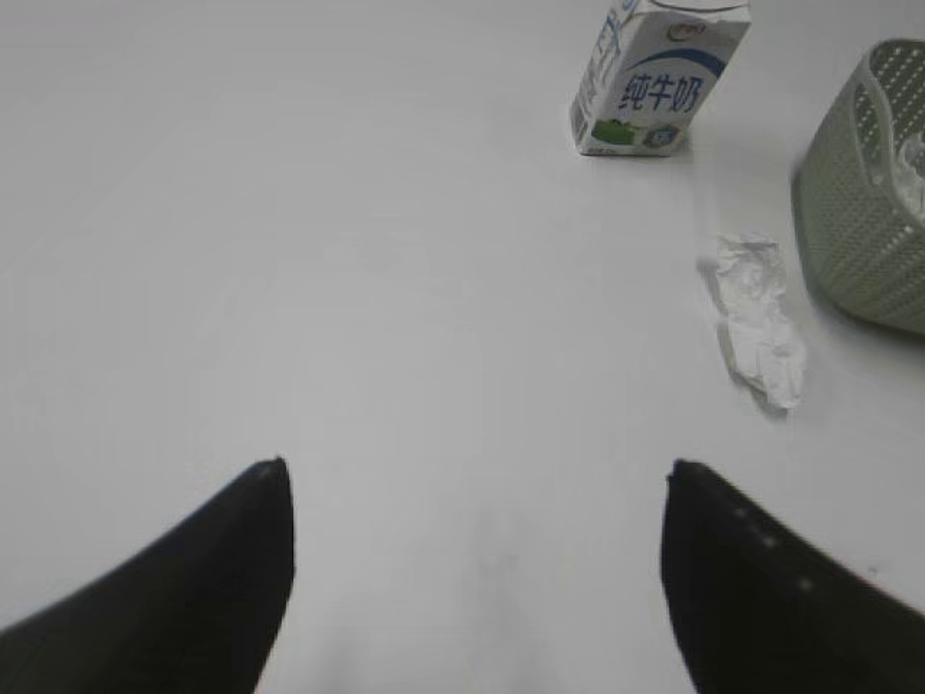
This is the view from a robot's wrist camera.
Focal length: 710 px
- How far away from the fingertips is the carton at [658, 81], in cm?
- 35.0 cm
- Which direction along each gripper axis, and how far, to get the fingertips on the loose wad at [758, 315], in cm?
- right: 15.8 cm / down: 6.1 cm / forward: 27.3 cm
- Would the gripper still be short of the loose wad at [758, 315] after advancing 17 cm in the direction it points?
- yes
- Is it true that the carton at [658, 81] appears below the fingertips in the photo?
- no
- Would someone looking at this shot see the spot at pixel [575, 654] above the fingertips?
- no
